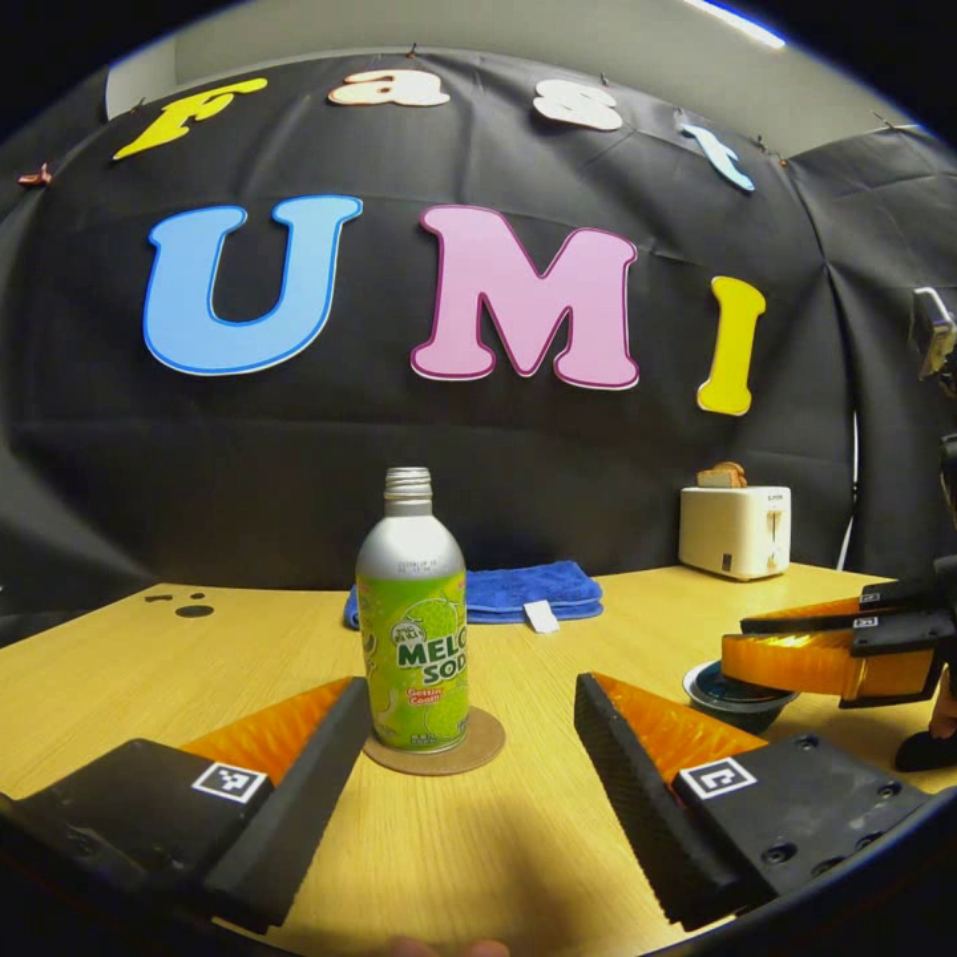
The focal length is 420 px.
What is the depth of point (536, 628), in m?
0.419
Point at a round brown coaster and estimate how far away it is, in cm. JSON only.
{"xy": [485, 733], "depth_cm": 22.8}
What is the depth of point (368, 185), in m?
0.423
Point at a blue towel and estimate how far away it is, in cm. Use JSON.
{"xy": [503, 589], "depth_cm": 50.8}
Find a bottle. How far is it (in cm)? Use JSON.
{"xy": [408, 576], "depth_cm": 18.9}
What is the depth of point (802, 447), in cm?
58.9
